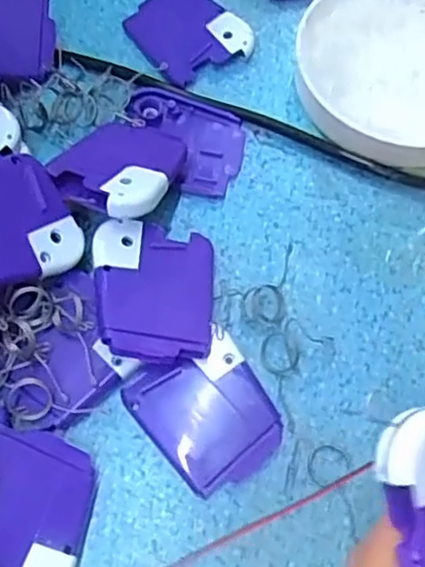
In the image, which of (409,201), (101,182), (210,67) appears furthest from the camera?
(210,67)

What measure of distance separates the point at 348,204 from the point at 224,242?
0.202 ft

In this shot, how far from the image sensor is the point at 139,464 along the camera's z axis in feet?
0.884

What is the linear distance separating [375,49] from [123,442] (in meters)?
0.227

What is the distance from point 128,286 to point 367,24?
186 millimetres

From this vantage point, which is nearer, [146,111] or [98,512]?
[98,512]

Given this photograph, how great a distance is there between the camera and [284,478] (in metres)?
0.268

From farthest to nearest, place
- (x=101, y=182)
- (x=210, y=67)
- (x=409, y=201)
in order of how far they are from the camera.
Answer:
(x=210, y=67), (x=409, y=201), (x=101, y=182)

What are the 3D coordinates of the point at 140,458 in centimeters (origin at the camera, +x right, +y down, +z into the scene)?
(-2.9, 7.1, 27.0)

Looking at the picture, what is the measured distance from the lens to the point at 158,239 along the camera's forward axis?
11.25 inches

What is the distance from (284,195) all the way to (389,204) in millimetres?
49

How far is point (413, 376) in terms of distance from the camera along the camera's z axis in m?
0.286

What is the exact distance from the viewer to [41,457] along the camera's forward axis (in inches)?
9.97

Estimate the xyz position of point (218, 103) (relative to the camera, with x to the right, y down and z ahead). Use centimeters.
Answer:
(0.3, -9.1, 32.8)

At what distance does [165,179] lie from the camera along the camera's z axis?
282mm

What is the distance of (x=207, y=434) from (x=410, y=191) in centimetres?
14.7

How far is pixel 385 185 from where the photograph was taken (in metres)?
0.312

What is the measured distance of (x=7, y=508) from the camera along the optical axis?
24.5 centimetres

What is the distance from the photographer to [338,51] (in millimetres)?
326

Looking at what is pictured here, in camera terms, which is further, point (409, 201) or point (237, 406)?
point (409, 201)

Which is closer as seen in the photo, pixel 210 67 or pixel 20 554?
pixel 20 554

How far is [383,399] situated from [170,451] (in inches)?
3.64

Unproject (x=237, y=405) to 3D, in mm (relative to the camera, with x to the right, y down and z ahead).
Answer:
(10, 51, 274)
